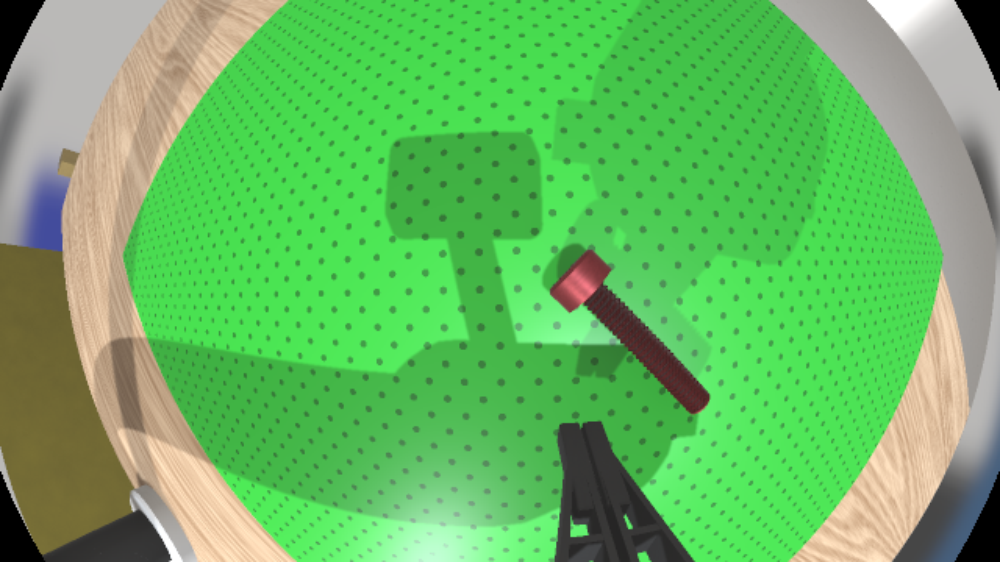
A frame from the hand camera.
does the gripper's pointing line pass within 2 inches of the bolt near (627, 328)
Write 1 for yes and 0 for no.
=> 1
Estimate how much forward motion is left before the fingertips draw level with point (357, 372). A rough figure will do. Spell it out.
=> One inch.
Which is in closer range of the fingertips, point (557, 358) or point (502, 64)?
=> Point (557, 358).
Point (357, 372) on the left side of the tool? Write 1 for yes and 0 for no.
=> 1
